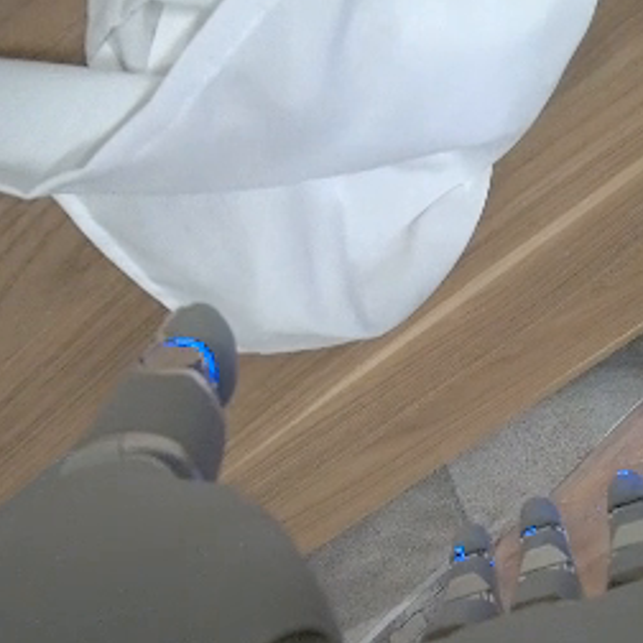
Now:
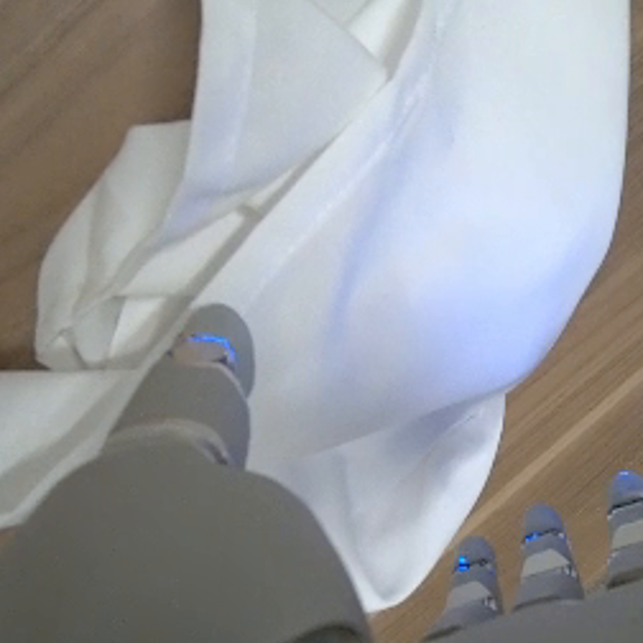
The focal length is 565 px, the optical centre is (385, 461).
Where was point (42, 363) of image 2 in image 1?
[91, 65]
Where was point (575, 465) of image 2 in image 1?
[556, 259]
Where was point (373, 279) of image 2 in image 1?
[372, 8]
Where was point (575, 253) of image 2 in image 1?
[559, 14]
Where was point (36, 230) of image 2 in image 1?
out of view
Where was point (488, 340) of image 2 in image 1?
[472, 92]
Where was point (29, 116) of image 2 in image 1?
out of view
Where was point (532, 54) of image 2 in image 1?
out of view
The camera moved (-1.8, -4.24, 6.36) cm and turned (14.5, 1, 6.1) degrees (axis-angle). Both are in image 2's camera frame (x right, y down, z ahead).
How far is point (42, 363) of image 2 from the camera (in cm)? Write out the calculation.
Match in image 1: (91, 65)
Lens distortion: small, but non-square pixels can throw off triangulation
Estimated depth ≈ 20.1 cm
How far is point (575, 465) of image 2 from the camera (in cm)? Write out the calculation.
Match in image 1: (556, 259)
Lens distortion: small, but non-square pixels can throw off triangulation
Estimated depth ≈ 38.0 cm
